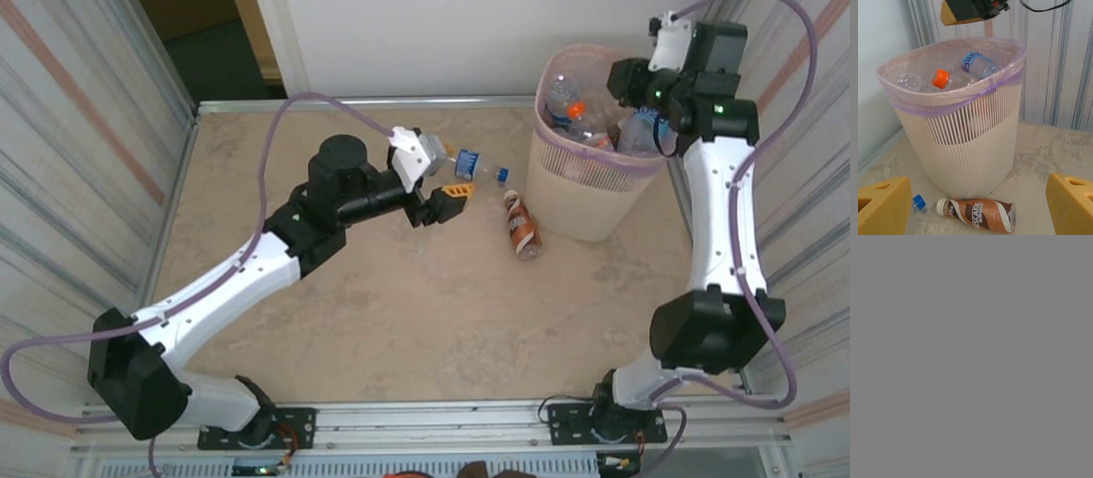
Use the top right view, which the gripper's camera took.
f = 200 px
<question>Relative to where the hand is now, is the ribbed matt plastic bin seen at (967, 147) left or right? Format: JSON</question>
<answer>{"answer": "left"}</answer>
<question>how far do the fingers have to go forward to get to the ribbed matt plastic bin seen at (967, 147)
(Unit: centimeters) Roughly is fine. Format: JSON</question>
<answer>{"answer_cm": 22}</answer>
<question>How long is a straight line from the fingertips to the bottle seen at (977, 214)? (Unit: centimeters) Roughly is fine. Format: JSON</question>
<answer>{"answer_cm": 33}</answer>
